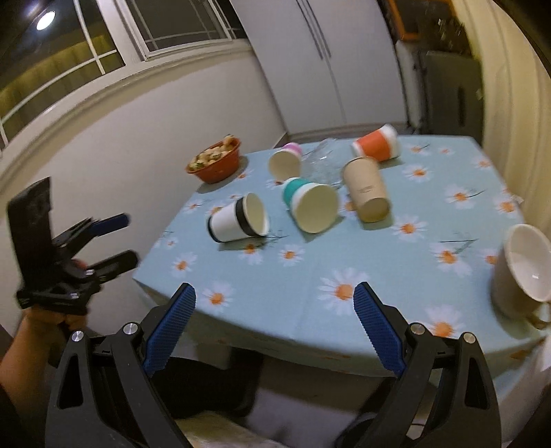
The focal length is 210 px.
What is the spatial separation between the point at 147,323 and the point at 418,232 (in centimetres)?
31.6

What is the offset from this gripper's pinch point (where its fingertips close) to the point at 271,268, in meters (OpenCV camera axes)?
(-0.004, 0.021, 0.179)

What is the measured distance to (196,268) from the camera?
1.204 ft

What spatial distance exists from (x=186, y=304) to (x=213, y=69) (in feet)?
4.304

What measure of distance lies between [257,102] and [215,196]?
3.827ft

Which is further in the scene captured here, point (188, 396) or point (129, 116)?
point (129, 116)

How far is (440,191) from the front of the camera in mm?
275

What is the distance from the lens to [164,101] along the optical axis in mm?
719

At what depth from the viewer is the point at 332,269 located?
0.267 meters

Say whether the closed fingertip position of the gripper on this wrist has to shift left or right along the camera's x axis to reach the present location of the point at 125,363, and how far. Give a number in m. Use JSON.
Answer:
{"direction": "left", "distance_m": 0.052}

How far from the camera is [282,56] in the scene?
1.184 metres

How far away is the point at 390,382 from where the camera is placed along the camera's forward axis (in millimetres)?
376

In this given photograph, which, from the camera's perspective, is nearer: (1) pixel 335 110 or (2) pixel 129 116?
(2) pixel 129 116

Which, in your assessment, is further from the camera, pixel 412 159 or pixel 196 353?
pixel 196 353

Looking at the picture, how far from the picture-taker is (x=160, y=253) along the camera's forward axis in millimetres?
451

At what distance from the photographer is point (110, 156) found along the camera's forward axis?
0.554 metres

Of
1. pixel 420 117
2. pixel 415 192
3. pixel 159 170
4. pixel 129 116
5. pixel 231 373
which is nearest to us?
pixel 415 192

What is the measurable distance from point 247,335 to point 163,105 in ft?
3.070

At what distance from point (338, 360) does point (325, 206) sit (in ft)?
0.718

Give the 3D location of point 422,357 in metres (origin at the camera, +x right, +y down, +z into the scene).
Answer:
(0.053, 0.045, 0.050)

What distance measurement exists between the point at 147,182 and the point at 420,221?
861mm

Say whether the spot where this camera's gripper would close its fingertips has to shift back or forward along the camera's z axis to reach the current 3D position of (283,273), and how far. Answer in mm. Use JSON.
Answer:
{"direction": "forward", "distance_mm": 164}

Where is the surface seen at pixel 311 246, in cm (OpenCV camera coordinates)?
(5.7, 2.6, 30.9)

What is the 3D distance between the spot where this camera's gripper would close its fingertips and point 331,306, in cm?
13.5

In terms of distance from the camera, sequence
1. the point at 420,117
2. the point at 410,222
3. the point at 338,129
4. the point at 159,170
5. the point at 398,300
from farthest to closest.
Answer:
1. the point at 338,129
2. the point at 420,117
3. the point at 159,170
4. the point at 410,222
5. the point at 398,300

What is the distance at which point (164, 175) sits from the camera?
78.1 cm

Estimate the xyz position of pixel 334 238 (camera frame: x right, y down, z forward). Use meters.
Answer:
(0.091, 0.014, 0.303)
